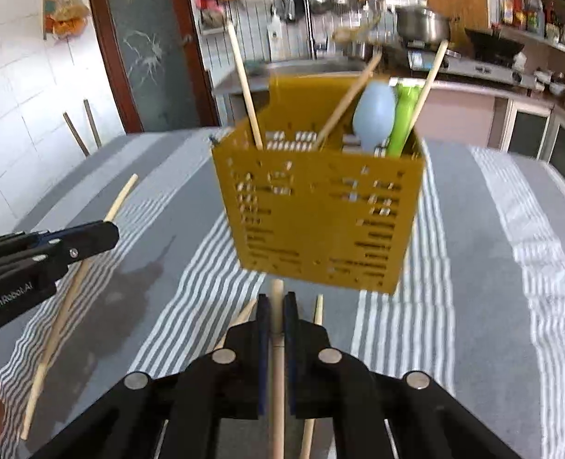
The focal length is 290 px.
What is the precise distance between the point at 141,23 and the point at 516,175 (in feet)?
5.71

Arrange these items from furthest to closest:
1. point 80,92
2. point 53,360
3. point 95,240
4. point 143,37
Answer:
point 80,92
point 143,37
point 53,360
point 95,240

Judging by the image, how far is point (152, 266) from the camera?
29.6cm

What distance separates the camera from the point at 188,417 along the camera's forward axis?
5.4 cm

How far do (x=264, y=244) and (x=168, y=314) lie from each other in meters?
0.12

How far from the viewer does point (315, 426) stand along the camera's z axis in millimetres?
166

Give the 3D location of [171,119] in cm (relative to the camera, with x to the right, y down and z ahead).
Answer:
(-67.3, -66.7, 154.6)

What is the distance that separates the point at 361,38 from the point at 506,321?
4.620 feet

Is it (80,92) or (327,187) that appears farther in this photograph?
(80,92)

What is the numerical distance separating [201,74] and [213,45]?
0.18m

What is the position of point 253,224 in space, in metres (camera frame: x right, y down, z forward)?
(-0.024, -0.004, 0.238)

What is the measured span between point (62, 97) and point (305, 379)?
6.154 feet

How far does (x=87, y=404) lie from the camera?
0.17 meters

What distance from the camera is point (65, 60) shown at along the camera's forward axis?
43.57 inches

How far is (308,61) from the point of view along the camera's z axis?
114.1 cm

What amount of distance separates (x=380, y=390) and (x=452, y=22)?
134.1 centimetres

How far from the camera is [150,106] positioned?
148.0 centimetres

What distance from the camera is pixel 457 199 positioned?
0.33 metres

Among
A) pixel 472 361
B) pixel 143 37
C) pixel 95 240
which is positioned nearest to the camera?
pixel 95 240

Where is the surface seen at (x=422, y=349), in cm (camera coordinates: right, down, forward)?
(11.5, 9.8, 19.7)

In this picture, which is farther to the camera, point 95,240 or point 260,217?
point 260,217

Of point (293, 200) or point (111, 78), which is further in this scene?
point (111, 78)

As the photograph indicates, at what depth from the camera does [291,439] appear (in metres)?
0.16
